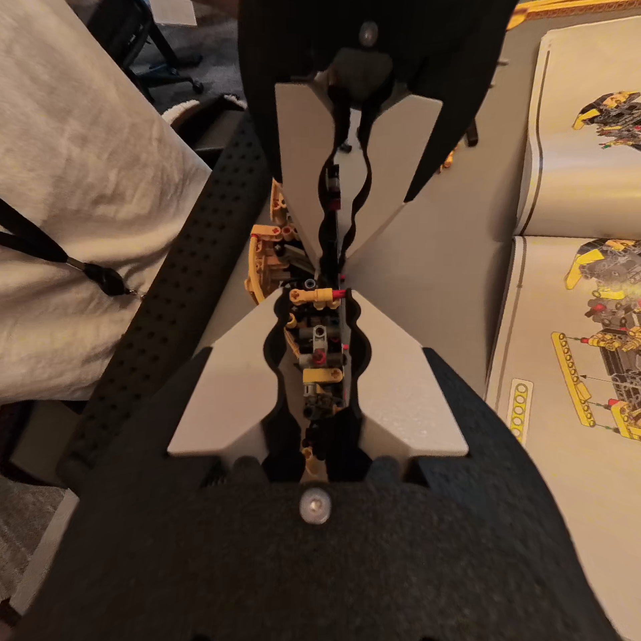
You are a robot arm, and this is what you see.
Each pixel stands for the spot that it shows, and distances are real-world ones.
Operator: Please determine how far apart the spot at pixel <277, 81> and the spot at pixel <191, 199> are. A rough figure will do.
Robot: 32 cm
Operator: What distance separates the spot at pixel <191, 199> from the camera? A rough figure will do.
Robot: 37 cm
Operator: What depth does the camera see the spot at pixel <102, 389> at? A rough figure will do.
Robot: 31 cm
